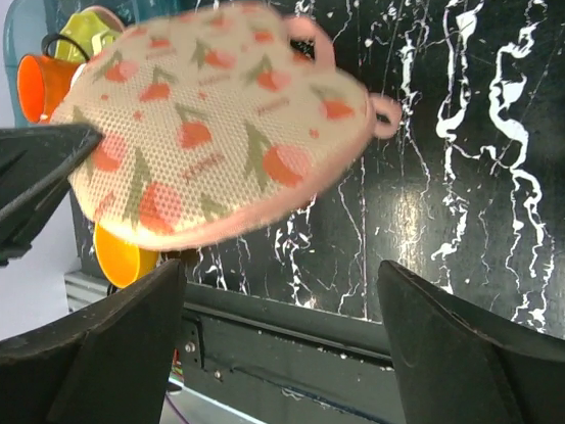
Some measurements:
What is the true 3D distance from point column 510, row 205 to point column 300, row 123? (in cm) Reply in plain English. It comes to 17.8 centimeters.
Which one is closer up, point column 300, row 123 or point column 422, row 118? Reply in plain English. Point column 300, row 123 is in front.
between point column 76, row 34 and point column 510, row 205 which is further from camera
Reply in plain English. It would be point column 76, row 34.
Tell me which of point column 248, row 412 and point column 225, row 220 is more distant from the lens. Reply in plain English. Point column 248, row 412 sits farther back.
depth of point column 24, row 321
(in cm) Reply in plain English. 74.7 centimeters or so.
How far off is point column 422, row 118 from point column 76, row 34? (in cm) Reply in plain English. About 48.7 centimeters, straight-line.
Distance from point column 248, row 412 to point column 225, row 220? (in cm) Reply in plain English. That's roughly 39.9 centimeters.
